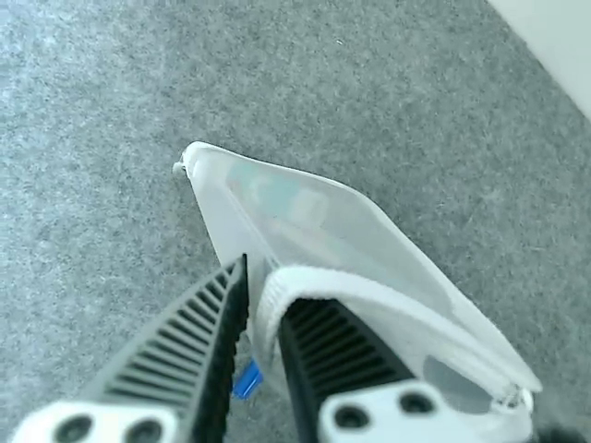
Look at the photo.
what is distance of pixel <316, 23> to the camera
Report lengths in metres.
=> Around 0.320 metres.
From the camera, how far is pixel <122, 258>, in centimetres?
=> Its depth is about 26.8 centimetres.
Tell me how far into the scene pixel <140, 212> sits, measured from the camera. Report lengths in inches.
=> Around 10.8 inches.
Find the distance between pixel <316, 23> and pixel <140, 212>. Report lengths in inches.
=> It comes to 7.6 inches.
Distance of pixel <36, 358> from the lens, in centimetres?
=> Maybe 25.2 centimetres.
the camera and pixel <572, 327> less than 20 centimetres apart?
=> No.
